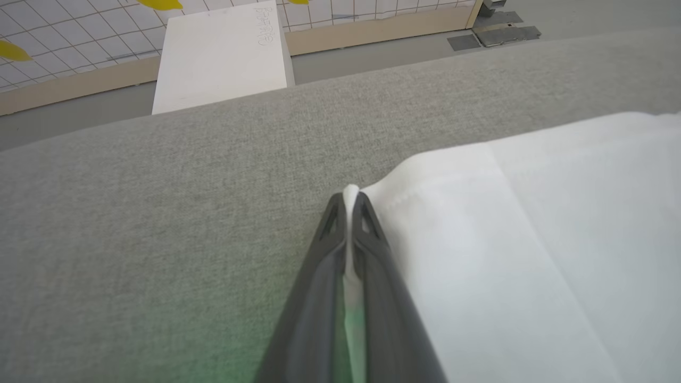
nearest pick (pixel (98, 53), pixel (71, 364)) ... Pixel (71, 364).
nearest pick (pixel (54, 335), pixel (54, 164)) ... Pixel (54, 335).
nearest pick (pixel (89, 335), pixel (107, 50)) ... Pixel (89, 335).
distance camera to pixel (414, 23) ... 608 millimeters.
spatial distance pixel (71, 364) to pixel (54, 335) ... 14 millimeters.
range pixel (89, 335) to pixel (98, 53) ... 700 millimeters.
